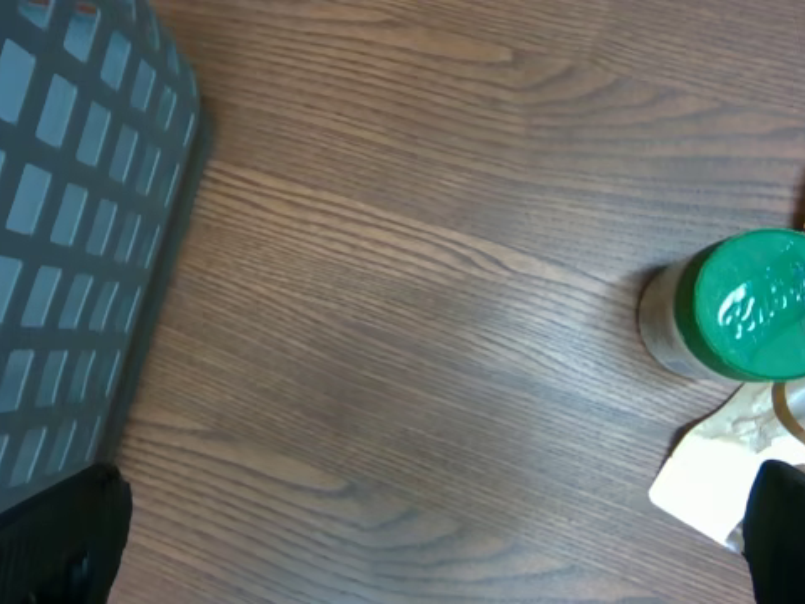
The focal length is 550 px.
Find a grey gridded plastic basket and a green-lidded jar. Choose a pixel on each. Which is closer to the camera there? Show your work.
Grey gridded plastic basket: pixel (46, 140), depth ~ 20.4 cm
Green-lidded jar: pixel (747, 311), depth ~ 22.7 cm
Comparison: 20.4 < 22.7
Closer: grey gridded plastic basket
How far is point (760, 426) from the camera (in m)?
0.286
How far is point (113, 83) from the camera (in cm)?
23.3
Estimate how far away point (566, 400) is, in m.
0.312
